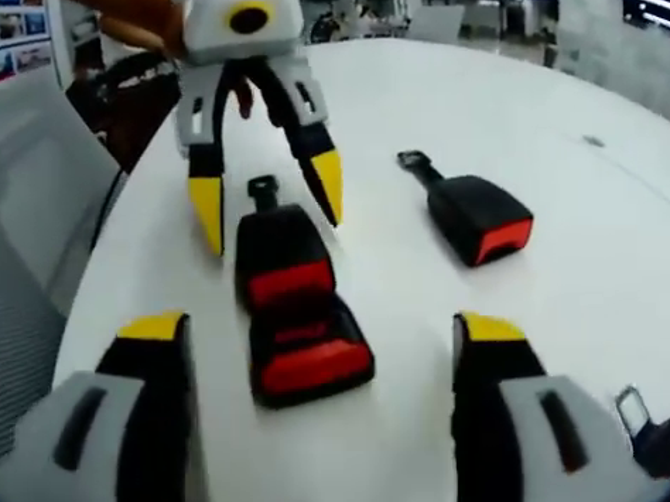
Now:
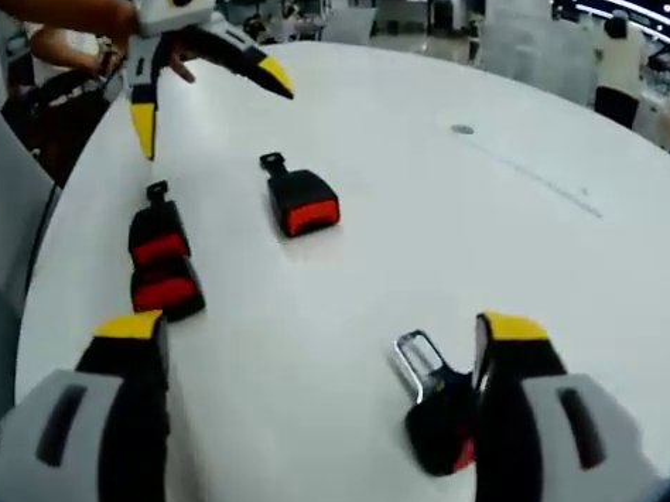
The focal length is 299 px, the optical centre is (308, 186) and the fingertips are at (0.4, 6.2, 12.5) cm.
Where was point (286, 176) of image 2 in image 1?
[444, 182]
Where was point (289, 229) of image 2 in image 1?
[473, 252]
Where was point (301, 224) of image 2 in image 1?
[492, 247]
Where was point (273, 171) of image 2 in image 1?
[422, 174]
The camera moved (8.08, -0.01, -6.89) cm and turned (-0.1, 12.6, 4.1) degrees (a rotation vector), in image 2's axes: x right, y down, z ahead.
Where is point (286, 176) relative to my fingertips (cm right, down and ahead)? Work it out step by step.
Same point in image 1: (444, 182)
Lens distortion: too large to triangulate
Estimated depth ≈ 28.1 cm
Right of the camera = (x - centre x) * depth / focal length = (286 - 308) * 28.1 / 299 = -2.1 cm
Down from the camera = (y - centre y) * depth / focal length = (176 - 186) * 28.1 / 299 = -0.9 cm
From the fingertips = (right, down, depth) - fingertips = (-2.1, -0.9, 28.1) - (0.4, 6.2, 12.5) = (-2.5, -7.1, 15.6) cm
Between the fingers? no
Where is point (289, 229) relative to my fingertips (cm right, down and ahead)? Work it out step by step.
Same point in image 1: (473, 252)
Lens distortion: too large to triangulate
Estimated depth ≈ 23.7 cm
Right of the camera = (x - centre x) * depth / focal length = (289 - 308) * 23.7 / 299 = -1.5 cm
Down from the camera = (y - centre y) * depth / focal length = (229 - 186) * 23.7 / 299 = 3.4 cm
From the fingertips = (right, down, depth) - fingertips = (-1.5, 3.4, 23.7) - (0.4, 6.2, 12.5) = (-1.9, -2.8, 11.2) cm
Between the fingers? no
